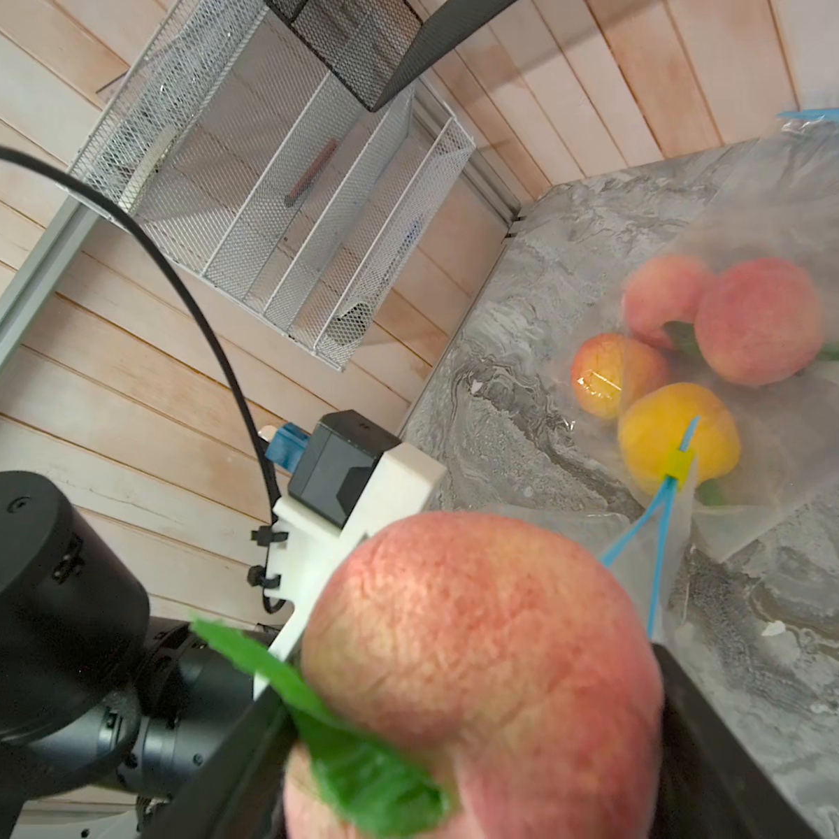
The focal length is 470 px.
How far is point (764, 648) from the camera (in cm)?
27.0
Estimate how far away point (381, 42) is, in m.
0.498
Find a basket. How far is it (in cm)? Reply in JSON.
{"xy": [287, 190], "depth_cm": 56.9}
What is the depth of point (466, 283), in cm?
76.7
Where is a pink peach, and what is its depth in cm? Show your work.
Position in the image: (477, 648)
Endpoints: (304, 675), (659, 675)
Apparent span = 659 - 304 = 355 px
Physical span ≈ 5.8 cm
Depth = focal length * physical span / apparent span = 470 * 5.8 / 355 = 7.7 cm
